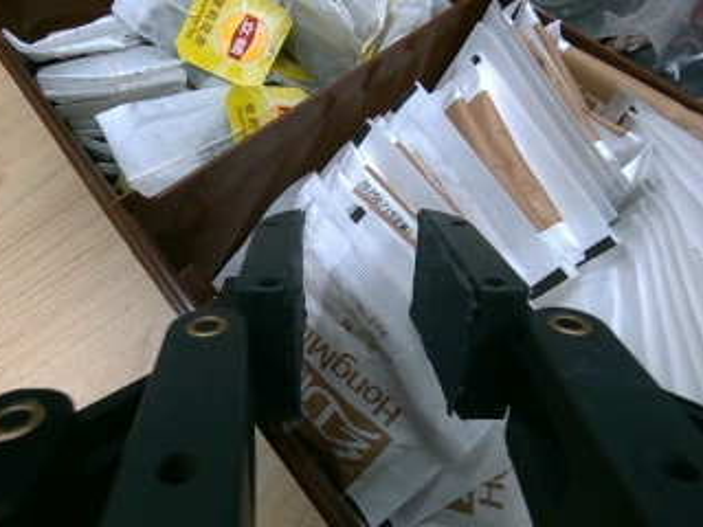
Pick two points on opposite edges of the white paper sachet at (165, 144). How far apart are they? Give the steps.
Physical span ≈ 3.2 cm
Opposite edges: (115, 154), (232, 131)
Span in the image = √((232 - 115)² + (154 - 131)²) = 119 px
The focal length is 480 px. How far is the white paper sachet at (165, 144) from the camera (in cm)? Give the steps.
Distance from the camera = focal length × physical span / span in the image = 480 × 3.2 / 119 = 12.9 cm
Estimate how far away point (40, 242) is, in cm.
17.1
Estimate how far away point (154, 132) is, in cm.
13.0
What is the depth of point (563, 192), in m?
0.111
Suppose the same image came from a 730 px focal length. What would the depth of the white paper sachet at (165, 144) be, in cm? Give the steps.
Distance from the camera = focal length × physical span / span in the image = 730 × 3.2 / 119 = 19.6 cm
